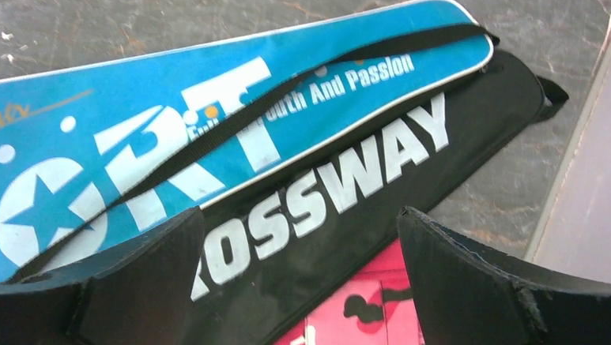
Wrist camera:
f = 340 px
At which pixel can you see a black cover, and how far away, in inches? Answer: (326, 198), 12.9 in
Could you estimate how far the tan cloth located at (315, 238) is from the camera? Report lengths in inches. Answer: tan cloth not found
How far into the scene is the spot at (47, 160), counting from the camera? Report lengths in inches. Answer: about 12.1 in
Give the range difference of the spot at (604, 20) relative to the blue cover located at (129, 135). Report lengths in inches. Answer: about 3.4 in
